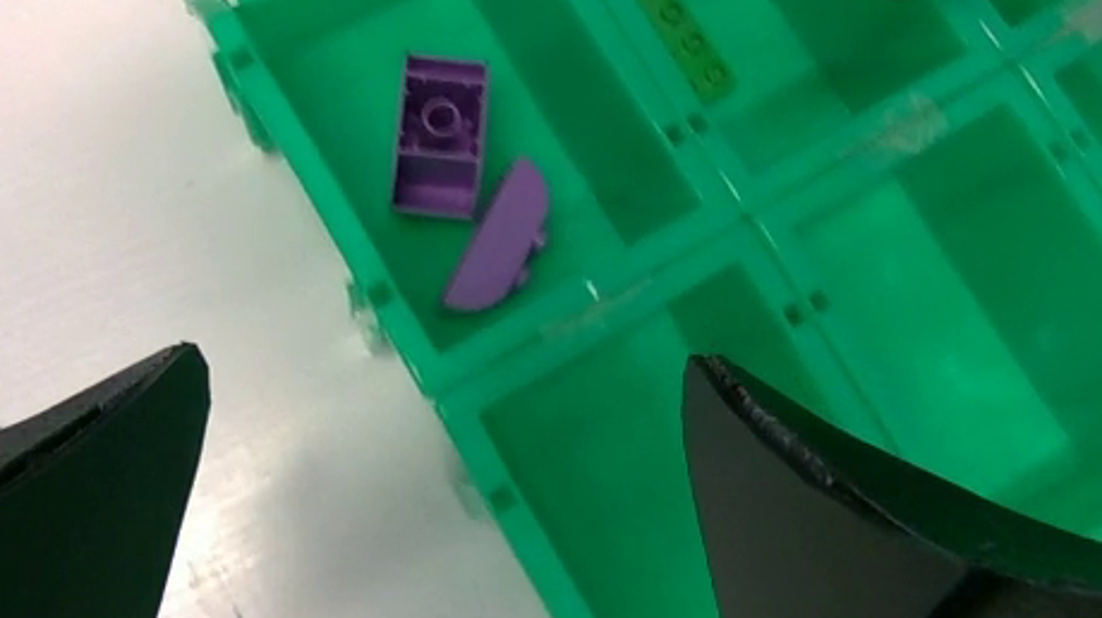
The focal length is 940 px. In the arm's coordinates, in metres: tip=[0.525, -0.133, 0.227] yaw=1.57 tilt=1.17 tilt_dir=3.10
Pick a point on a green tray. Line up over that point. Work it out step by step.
Green tray: pixel (952, 209)
Going straight down, the gripper lands at: (402, 465)
Offset right in the image ≈ 0.219 m
Offset up in the image ≈ 0.105 m
Image right, in the arm's axes = (cos(yaw), sin(yaw)) = (cos(1.57), sin(1.57)) = (0.001, 1.000)
Image up, in the arm's axes = (-sin(yaw), cos(yaw)) = (-1.000, 0.001)
Move = offset right * image right + offset up * image up = 0.219 * (0.001, 1.000) + 0.105 * (-1.000, 0.001) = (-0.105, 0.219) m
Goal = tip + move = (0.525, -0.133) + (-0.105, 0.219) = (0.420, 0.086) m
Length of the move = sqrt((-0.105)^2 + 0.219^2) = 0.243 m
Lined up before moving (within 0.02 m)? 0.243 >= 0.02, so no
